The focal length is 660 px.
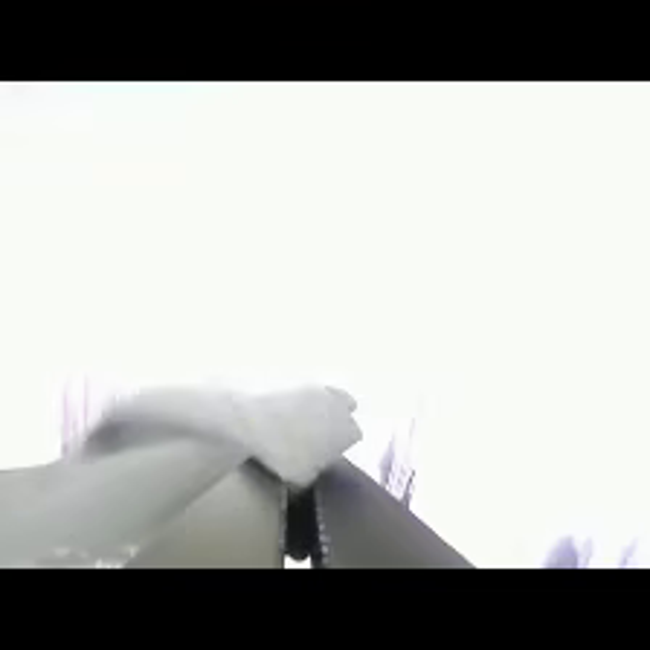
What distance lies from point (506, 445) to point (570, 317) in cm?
12.5

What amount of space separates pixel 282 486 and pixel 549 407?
1.557ft

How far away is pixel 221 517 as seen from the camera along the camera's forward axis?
0.372ft

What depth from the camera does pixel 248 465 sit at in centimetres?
14.2

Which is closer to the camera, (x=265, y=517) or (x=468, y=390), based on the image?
(x=265, y=517)

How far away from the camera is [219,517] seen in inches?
4.47

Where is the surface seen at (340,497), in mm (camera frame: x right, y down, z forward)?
(10, 26, 124)

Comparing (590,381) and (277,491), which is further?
(590,381)

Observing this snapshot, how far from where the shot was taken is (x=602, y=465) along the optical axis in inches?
20.84

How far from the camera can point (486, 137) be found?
60.0 cm

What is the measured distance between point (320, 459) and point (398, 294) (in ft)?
1.564

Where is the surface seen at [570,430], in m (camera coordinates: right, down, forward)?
(0.232, 0.057, 0.543)

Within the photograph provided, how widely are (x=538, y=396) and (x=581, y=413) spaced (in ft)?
0.117

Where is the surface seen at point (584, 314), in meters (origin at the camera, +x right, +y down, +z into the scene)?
(0.256, -0.039, 0.569)

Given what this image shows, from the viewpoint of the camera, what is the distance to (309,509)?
0.455 feet

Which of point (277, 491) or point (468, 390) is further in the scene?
point (468, 390)

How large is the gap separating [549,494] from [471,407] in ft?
0.301

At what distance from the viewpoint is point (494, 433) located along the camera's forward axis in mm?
555

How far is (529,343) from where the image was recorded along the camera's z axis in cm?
57.1

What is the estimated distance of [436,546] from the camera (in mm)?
105

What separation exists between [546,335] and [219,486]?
0.503m
